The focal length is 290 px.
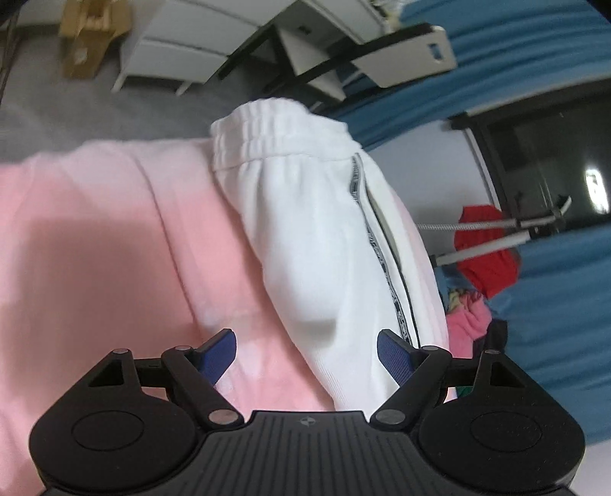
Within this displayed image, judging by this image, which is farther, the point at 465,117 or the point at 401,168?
the point at 401,168

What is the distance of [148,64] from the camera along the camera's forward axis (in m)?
0.664

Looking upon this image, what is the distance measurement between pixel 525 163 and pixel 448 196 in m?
0.568

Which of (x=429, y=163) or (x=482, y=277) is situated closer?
(x=482, y=277)

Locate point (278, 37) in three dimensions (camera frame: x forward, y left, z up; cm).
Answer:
(92.4, 13.3, 96.6)

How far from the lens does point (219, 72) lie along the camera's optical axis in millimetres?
1149

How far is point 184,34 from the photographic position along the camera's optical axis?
613 millimetres

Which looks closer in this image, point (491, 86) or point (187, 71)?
point (187, 71)

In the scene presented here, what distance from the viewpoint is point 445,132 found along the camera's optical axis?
141.8 cm

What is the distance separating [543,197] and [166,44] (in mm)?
1988

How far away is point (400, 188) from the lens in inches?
64.84

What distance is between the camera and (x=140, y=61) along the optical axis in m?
0.631

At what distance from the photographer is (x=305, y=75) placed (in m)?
0.917

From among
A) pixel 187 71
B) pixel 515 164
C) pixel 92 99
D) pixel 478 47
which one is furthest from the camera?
pixel 515 164

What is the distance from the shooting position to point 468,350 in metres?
1.208

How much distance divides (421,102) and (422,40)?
2.335 feet

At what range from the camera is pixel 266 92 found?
1405mm

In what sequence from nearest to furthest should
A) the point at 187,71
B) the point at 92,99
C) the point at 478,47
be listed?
the point at 92,99, the point at 187,71, the point at 478,47

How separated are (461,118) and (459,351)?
1284 mm

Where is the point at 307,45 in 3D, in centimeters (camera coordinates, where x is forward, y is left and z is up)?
(107.1, 1.2, 104.3)

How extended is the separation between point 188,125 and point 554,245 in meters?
1.939

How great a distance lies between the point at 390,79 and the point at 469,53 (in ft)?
2.230

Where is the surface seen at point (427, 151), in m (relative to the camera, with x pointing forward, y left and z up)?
(1.507, -0.702, 0.669)
